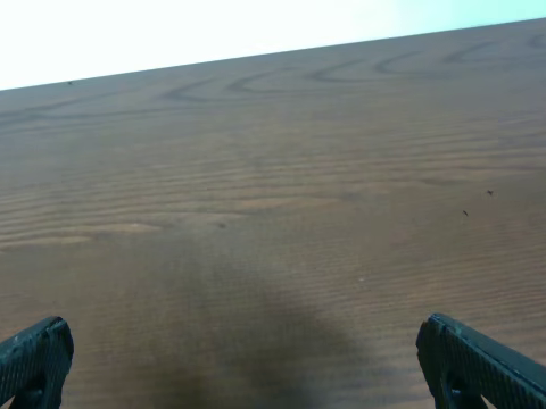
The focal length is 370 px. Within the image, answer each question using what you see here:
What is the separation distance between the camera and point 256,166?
1.223 feet

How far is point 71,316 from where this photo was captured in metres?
0.25

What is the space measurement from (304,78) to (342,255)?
30.7cm

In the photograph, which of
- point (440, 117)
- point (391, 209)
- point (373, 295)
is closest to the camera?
point (373, 295)

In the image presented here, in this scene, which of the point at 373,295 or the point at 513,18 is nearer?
the point at 373,295

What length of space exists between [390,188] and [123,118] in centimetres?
32.6

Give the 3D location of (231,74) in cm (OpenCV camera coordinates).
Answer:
(-6.1, -18.8, 53.0)

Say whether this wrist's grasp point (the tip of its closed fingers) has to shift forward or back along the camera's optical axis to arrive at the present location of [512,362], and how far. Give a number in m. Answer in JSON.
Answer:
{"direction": "back", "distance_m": 0.022}

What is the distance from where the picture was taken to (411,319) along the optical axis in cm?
24.9

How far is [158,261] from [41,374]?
0.21 metres

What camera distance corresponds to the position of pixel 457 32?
2.001ft

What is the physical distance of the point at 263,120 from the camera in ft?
1.42

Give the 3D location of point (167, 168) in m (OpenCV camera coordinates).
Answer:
(-0.109, -0.037, 0.374)

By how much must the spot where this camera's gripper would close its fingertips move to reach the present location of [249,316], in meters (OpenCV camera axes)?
(-0.009, 0.043, 0.158)

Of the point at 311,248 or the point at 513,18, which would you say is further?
the point at 513,18

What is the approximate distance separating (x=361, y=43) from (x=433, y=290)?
456 mm

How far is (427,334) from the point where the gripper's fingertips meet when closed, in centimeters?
4.6

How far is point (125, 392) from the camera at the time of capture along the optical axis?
216 mm

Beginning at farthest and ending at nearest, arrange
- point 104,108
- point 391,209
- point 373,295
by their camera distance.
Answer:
point 104,108
point 391,209
point 373,295

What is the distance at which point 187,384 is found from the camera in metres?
0.22

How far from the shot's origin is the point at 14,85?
526 mm

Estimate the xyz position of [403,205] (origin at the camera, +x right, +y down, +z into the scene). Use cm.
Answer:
(11.2, 0.0, 32.8)

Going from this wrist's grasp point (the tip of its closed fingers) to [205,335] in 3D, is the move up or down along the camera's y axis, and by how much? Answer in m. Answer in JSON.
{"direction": "down", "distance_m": 0.053}

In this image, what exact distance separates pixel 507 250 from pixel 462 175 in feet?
0.29

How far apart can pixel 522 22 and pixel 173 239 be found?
2.208 feet

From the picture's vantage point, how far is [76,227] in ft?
1.04

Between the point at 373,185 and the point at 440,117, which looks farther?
the point at 440,117
